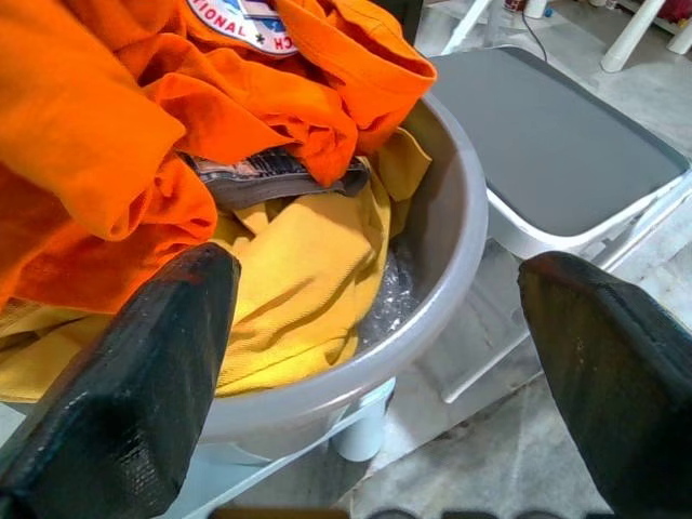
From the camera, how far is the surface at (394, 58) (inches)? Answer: 10.1in
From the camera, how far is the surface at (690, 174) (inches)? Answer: 22.5in
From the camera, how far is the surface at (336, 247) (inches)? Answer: 10.3in
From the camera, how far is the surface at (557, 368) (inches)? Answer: 3.5in
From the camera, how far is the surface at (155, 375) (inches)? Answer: 2.4in
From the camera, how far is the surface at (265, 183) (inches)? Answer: 9.8in
